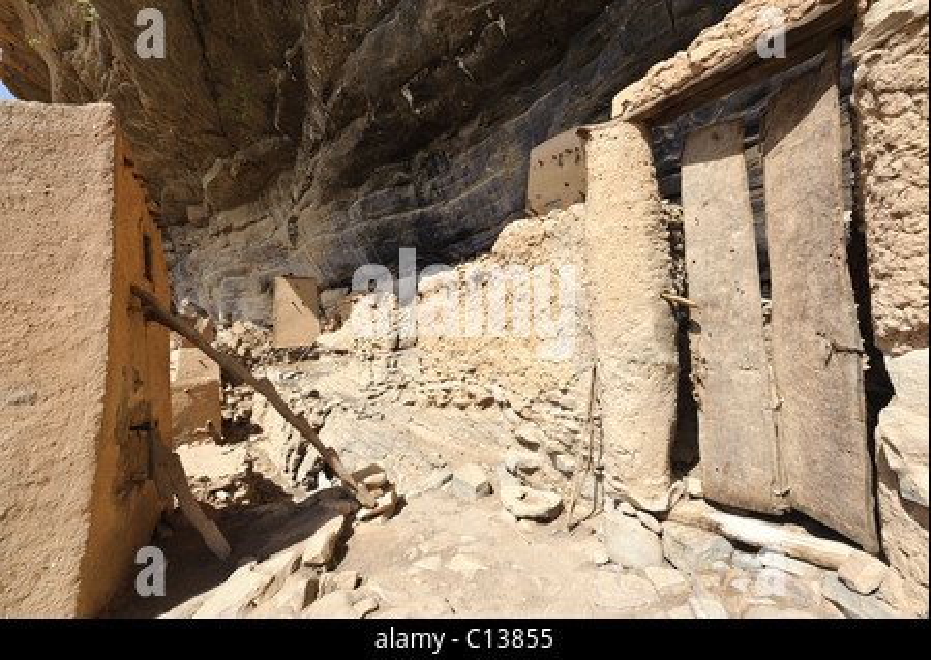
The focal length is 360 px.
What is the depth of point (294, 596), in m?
2.451
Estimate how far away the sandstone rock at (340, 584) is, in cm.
268.4
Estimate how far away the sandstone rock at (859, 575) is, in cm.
198.6
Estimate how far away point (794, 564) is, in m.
2.255
